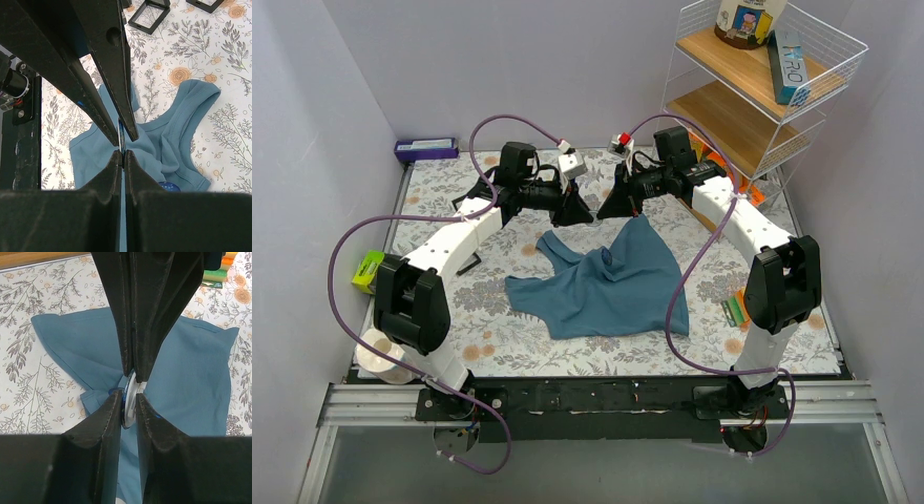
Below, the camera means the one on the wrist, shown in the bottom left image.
the shirt seen at (197,368) along-axis offset from fingertips (millimeters) = 172
fingertip-to-brooch seen at (131,393) distance (millimeters) = 13
